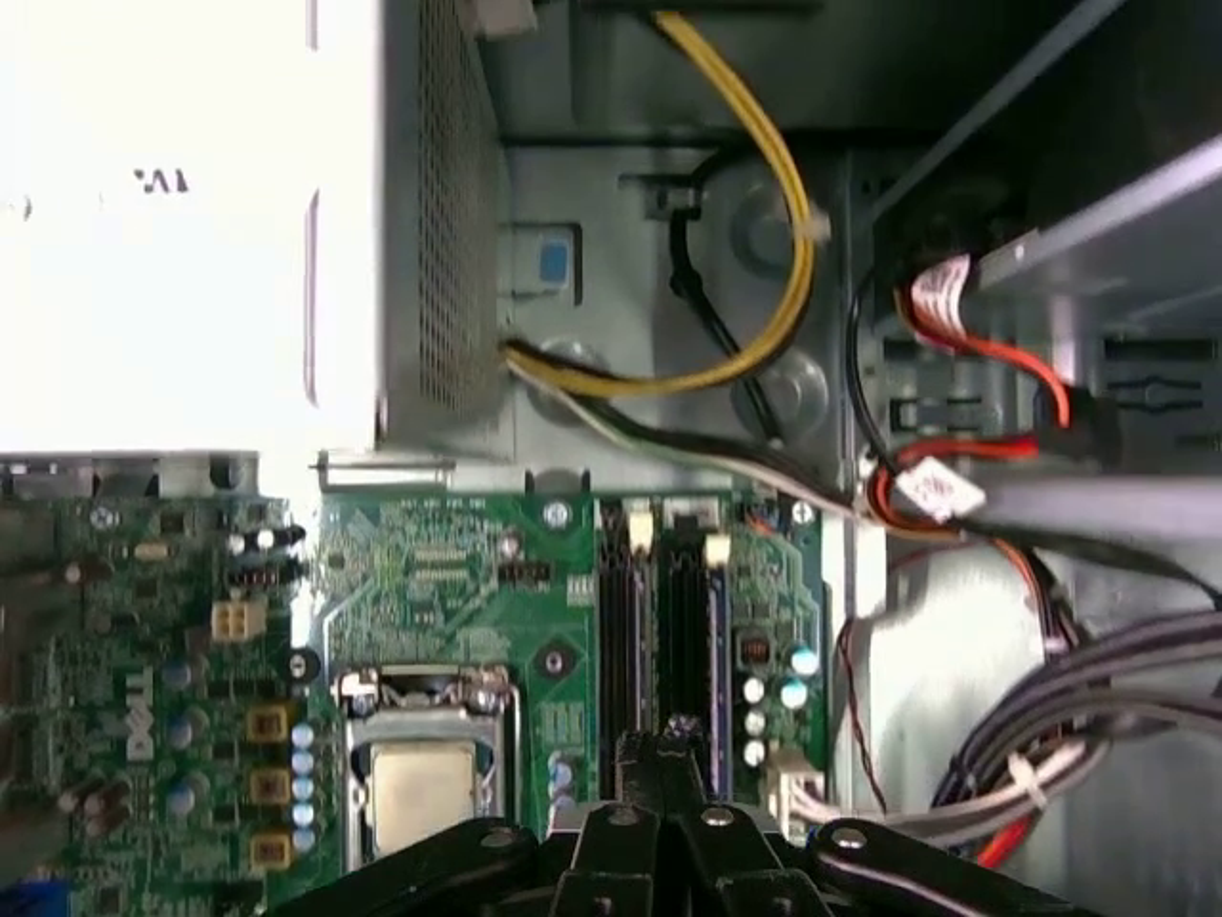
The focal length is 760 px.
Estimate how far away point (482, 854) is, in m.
0.105
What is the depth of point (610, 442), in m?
0.234
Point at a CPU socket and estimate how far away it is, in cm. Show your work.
Pixel: (430, 730)
Edges: (348, 768), (517, 755)
Span in the image = √((517 - 348)² + (768 - 755)²) = 169 px
True span ≈ 4.9 cm
Depth = focal length × true span / span in the image = 760 × 4.9 / 169 = 22.0 cm
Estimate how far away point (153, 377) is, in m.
0.082
